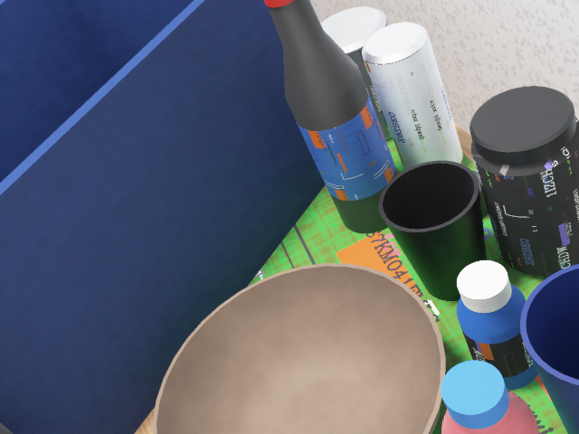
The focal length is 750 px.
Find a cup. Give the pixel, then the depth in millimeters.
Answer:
(432,206), 561 millimeters

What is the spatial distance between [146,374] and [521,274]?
0.292 m

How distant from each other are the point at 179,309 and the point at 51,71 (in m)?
0.341

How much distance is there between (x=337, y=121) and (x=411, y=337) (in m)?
0.169

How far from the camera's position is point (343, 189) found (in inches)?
23.97

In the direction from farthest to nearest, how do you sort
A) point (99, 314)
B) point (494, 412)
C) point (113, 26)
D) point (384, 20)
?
point (113, 26), point (384, 20), point (99, 314), point (494, 412)

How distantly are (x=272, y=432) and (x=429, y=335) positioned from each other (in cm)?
13.5

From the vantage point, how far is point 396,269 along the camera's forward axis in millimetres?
599

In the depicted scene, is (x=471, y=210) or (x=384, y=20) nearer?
(x=471, y=210)

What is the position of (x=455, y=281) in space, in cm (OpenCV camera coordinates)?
(11.8, 4.6, 53.6)

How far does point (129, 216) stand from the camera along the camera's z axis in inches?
21.22

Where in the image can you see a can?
[412, 94]

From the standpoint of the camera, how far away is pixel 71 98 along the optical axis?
0.814 metres

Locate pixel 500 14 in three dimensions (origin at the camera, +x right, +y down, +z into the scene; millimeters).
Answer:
(335, -320, 1192)

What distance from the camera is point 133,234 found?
1.786ft

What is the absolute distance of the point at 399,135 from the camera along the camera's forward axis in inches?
24.62

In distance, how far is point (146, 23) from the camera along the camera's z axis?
0.749m

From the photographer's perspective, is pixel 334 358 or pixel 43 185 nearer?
pixel 43 185

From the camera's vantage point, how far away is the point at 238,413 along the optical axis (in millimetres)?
538
